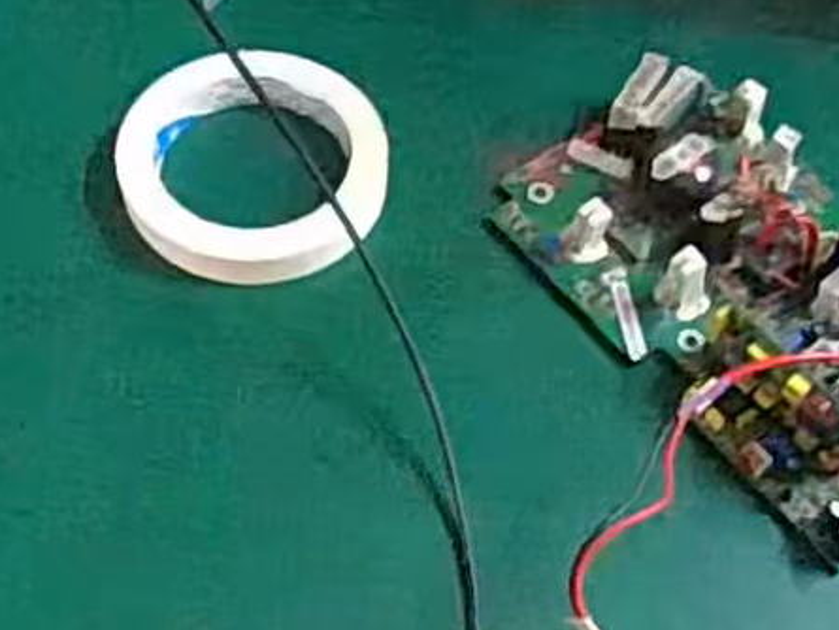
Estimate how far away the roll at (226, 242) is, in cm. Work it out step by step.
Opposite edges: (111, 162), (391, 162)
Physical size ≈ 11.0 cm
Apparent size = 391 − 111 = 280 px
Focal length ≈ 1240 px
Distance = focal length × physical size ÷ apparent size = 1240 × 11.0 ÷ 280 = 48.7 cm
